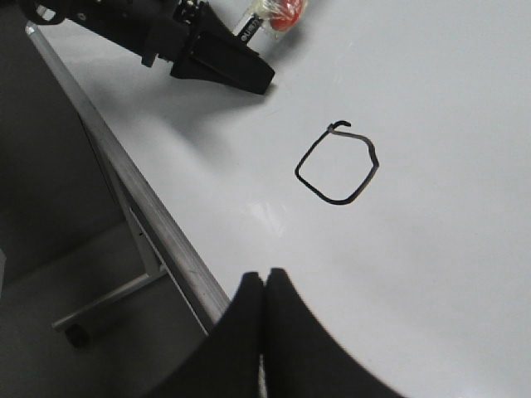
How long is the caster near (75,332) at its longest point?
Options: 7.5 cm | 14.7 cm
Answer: 7.5 cm
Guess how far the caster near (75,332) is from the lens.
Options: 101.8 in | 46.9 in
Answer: 46.9 in
